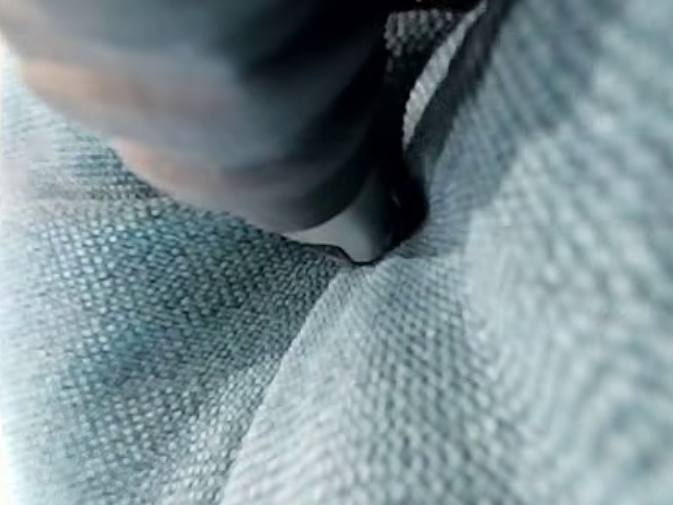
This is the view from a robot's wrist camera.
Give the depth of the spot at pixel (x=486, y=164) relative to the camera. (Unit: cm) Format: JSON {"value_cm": 6.9}
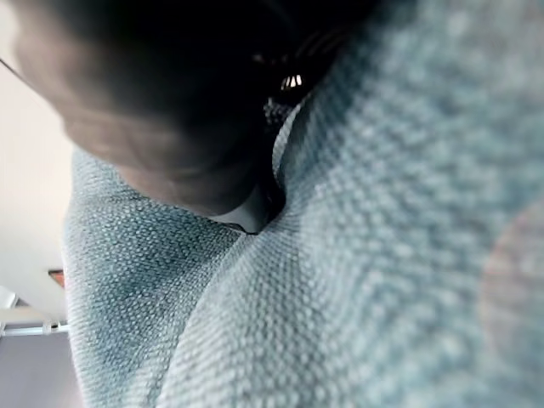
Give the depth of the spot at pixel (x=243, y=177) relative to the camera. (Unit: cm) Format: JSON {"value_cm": 7.5}
